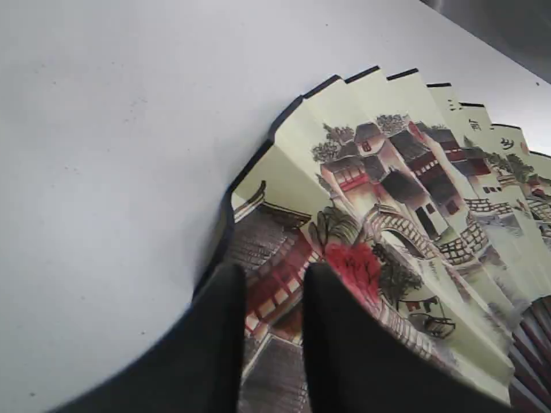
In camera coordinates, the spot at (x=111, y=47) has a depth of 0.241 meters.
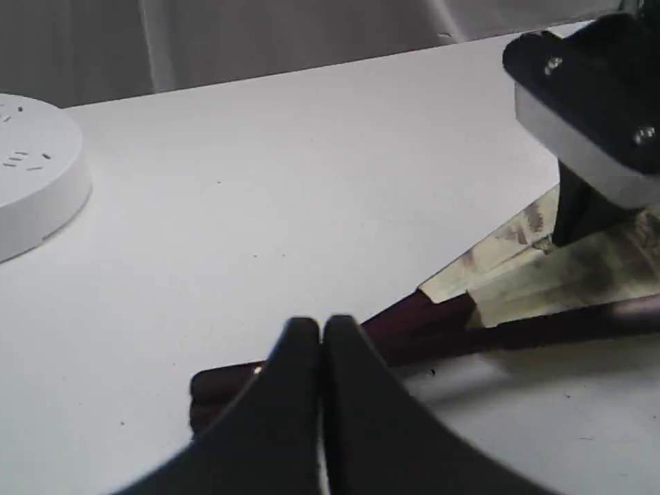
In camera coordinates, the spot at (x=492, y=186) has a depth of 0.404 meters.
